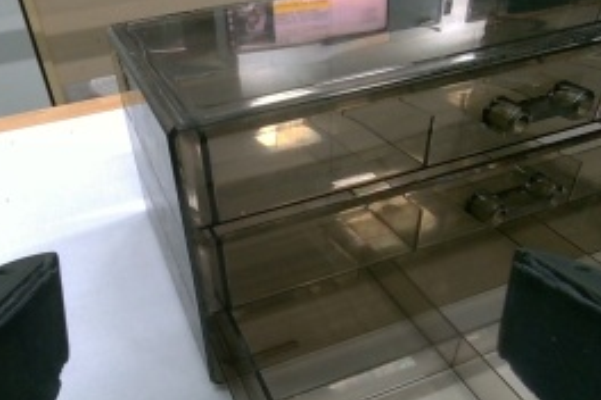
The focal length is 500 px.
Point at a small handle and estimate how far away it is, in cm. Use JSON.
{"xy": [536, 105], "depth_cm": 15.6}
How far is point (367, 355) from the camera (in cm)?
19.1
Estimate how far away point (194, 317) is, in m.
0.18
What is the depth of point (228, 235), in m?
0.15
